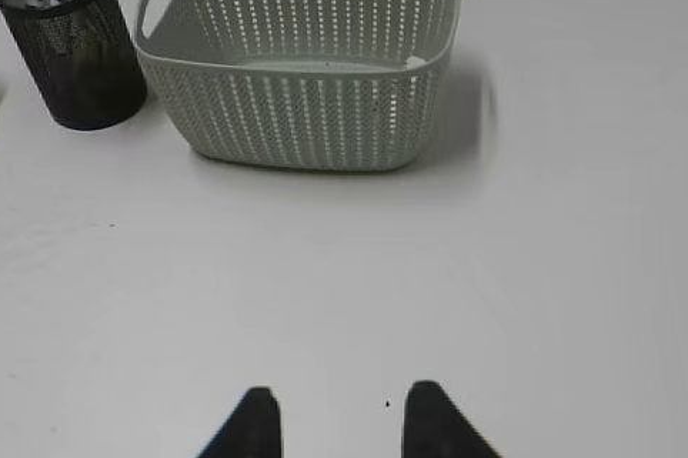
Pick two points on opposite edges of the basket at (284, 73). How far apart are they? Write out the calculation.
Real size ≈ 18.8 cm
Edges: (146, 75), (446, 75)
Size in the image = 446 - 146 = 300 px
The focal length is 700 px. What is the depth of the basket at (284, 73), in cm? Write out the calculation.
Distance = focal length · real size / size in the image = 700 · 18.8 / 300 = 43.9 cm
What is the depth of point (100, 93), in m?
0.508
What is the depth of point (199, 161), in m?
0.497
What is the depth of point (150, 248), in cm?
44.9
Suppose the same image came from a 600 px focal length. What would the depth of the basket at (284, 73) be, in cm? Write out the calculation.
Distance = focal length · real size / size in the image = 600 · 18.8 / 300 = 37.6 cm
